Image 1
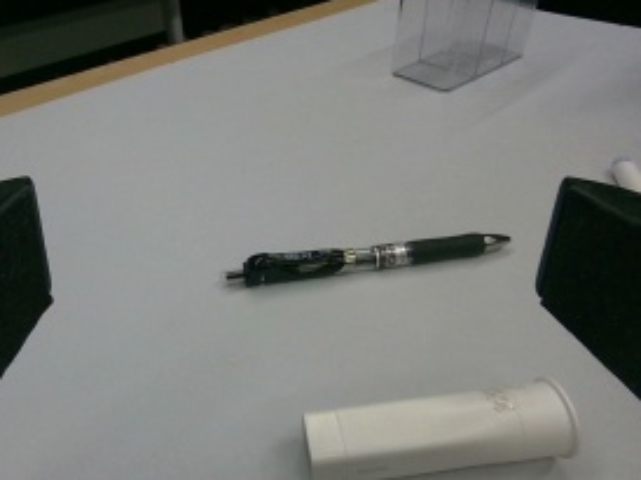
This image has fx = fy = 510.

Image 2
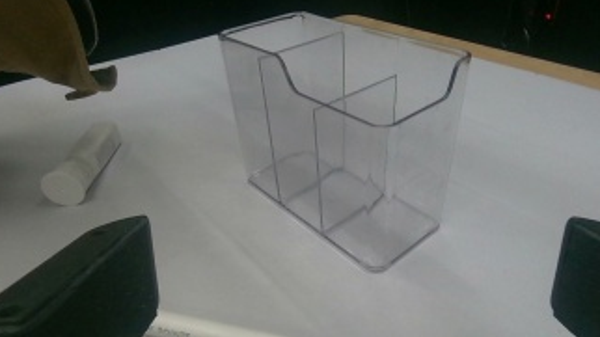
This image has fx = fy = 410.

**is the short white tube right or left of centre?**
left

